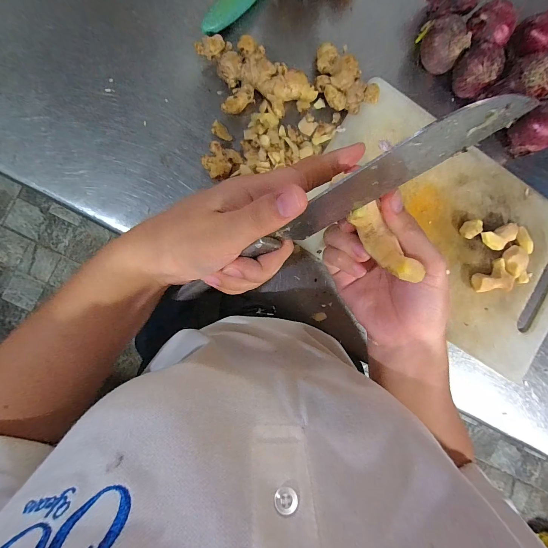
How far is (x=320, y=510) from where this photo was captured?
0.433 ft

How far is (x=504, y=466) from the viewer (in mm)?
1419

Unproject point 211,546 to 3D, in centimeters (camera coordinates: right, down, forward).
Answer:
(-2.5, 11.1, 11.3)

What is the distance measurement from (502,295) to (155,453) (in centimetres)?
45.6

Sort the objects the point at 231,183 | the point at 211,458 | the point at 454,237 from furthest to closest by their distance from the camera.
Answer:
1. the point at 454,237
2. the point at 231,183
3. the point at 211,458

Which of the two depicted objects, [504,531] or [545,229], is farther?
[545,229]

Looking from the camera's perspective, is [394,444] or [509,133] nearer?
[394,444]

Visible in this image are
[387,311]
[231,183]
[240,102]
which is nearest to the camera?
[231,183]

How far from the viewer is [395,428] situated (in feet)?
0.56

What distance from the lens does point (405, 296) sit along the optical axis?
0.619ft

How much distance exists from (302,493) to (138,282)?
0.489 feet

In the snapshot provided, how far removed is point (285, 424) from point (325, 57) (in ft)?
1.37

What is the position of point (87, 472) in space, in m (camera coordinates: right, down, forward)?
(-0.086, 0.092, 0.128)

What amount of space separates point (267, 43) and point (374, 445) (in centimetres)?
46.4

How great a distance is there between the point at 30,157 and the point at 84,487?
0.39 meters

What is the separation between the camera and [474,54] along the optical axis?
1.142 feet

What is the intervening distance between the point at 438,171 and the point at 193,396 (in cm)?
41.4

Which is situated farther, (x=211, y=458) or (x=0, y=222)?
(x=0, y=222)

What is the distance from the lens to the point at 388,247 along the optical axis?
0.18 m

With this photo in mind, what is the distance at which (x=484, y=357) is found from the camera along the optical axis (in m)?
0.38

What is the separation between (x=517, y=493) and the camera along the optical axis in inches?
55.57

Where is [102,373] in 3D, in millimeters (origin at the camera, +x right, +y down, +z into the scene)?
(-129, 75, 210)

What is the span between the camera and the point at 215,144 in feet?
1.11
